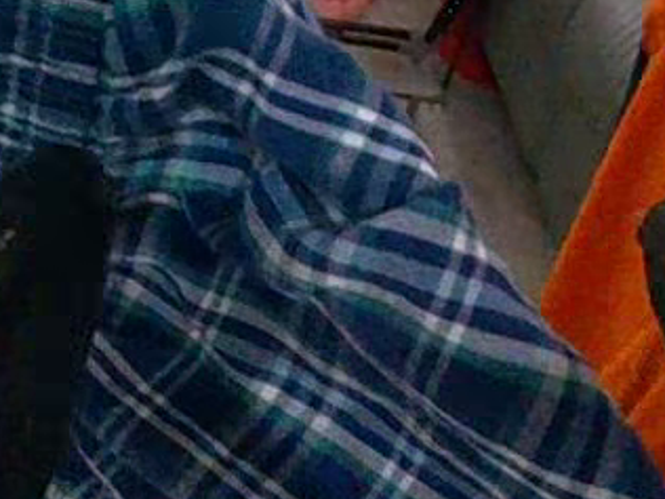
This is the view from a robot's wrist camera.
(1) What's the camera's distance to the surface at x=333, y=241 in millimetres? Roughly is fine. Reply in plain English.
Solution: The camera is 114mm from the surface at x=333, y=241.
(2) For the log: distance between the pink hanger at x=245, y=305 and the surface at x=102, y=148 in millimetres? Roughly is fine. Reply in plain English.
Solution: The camera can't see the pink hanger from here.
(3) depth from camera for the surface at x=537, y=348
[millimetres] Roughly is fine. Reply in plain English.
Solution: It's 112mm away.
